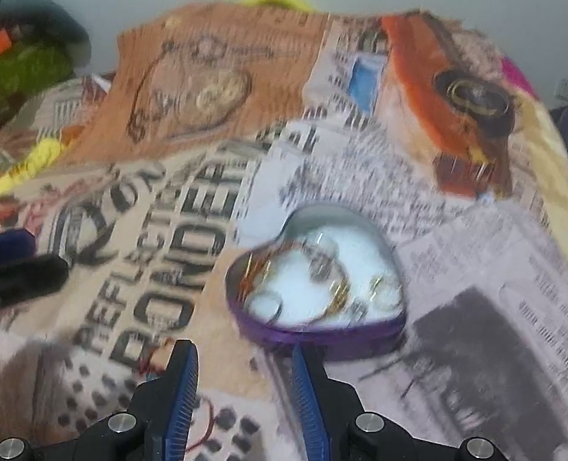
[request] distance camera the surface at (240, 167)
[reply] 298 mm
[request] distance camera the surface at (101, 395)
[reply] 179 mm
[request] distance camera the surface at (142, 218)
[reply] 278 mm
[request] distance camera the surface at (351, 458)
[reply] 65 mm
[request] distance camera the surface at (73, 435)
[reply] 157 mm
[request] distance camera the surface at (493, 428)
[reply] 142 mm
